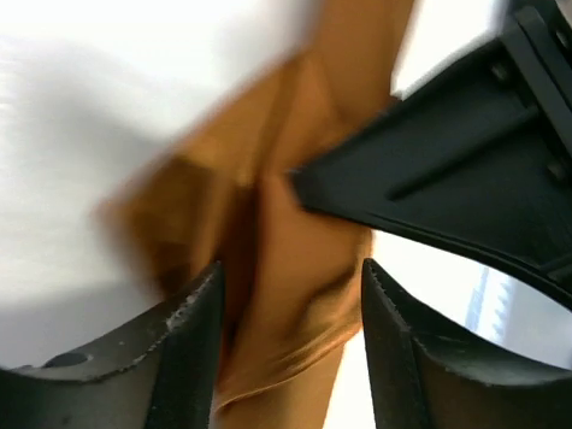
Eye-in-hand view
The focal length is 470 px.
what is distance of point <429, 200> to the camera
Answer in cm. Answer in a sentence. The z-distance from the camera to point <429, 200> is 14.0 cm.
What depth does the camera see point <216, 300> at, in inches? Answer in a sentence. In this image, the depth of point <216, 300> is roughly 5.2 in.
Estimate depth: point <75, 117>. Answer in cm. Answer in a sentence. The estimated depth of point <75, 117> from the camera is 11.5 cm.
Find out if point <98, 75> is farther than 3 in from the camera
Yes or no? yes
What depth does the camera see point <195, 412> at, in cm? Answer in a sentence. The distance from the camera to point <195, 412> is 10.7 cm.
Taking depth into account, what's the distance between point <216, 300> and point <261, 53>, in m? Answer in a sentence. The distance of point <216, 300> from point <261, 53> is about 0.083 m.
